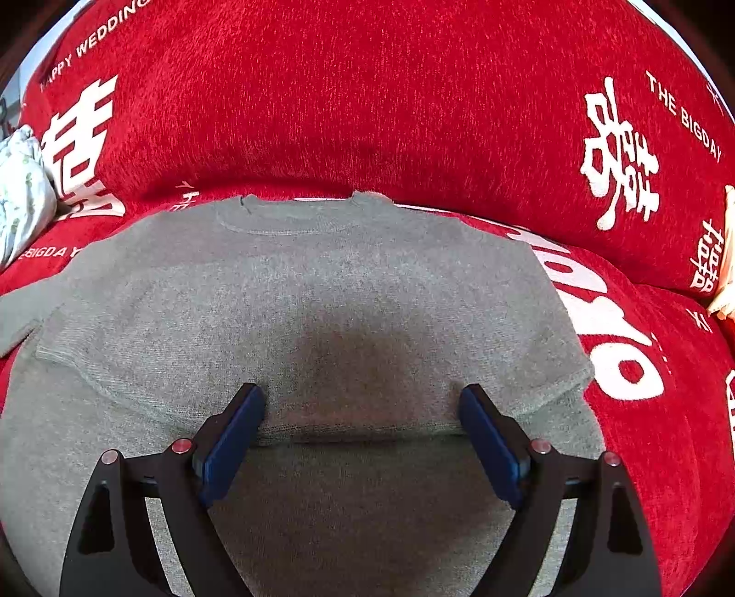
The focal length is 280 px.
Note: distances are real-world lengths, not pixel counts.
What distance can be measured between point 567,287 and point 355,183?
24.3 centimetres

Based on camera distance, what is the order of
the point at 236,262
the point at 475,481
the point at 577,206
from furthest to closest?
the point at 577,206
the point at 236,262
the point at 475,481

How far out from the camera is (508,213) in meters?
0.282

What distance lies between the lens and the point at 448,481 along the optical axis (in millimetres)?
97

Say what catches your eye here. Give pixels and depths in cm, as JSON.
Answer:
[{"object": "sweater", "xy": [320, 285], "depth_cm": 17.6}]

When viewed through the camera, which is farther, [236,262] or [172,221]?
[172,221]

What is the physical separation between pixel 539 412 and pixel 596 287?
0.716 ft

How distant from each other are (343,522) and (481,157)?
0.300m

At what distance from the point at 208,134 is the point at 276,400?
29.2 centimetres

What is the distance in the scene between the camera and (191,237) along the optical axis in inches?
8.60

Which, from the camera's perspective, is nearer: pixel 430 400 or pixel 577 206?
pixel 430 400

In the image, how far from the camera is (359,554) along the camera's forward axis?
0.248 feet

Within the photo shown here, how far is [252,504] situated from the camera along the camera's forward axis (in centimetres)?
8.5

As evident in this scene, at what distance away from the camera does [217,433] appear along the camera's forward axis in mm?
75

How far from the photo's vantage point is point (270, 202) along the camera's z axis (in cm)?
27.9

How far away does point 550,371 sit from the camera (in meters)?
0.120

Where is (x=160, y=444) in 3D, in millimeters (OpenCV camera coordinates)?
(-92, 60, 95)

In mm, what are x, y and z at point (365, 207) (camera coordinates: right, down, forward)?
(5, -103, 260)
